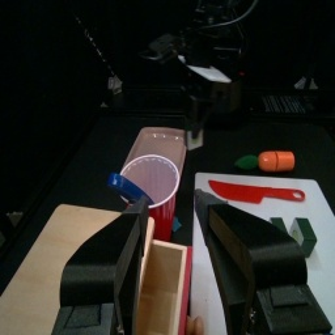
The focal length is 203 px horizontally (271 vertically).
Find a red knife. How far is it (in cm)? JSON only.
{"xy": [255, 193], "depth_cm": 42.3}
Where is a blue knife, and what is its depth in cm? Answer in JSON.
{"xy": [127, 188], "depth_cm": 24.4}
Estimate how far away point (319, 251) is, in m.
0.330
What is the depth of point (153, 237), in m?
0.310
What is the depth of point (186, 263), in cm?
23.5
